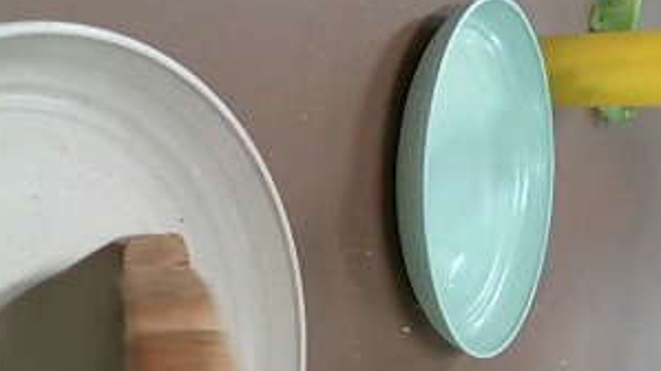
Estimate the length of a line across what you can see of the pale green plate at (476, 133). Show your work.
Real span ≈ 19.2 cm
Edges: (476, 1), (476, 356)
Span in pixels = 356 - 1 = 355 px
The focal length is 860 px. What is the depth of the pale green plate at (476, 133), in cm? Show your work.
Depth = focal length * real span / span in pixels = 860 * 19.2 / 355 = 46.5 cm
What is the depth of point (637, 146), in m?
0.949
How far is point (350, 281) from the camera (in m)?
0.396
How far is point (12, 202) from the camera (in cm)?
22.1
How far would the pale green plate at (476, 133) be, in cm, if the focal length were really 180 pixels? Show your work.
Depth = focal length * real span / span in pixels = 180 * 19.2 / 355 = 9.7 cm
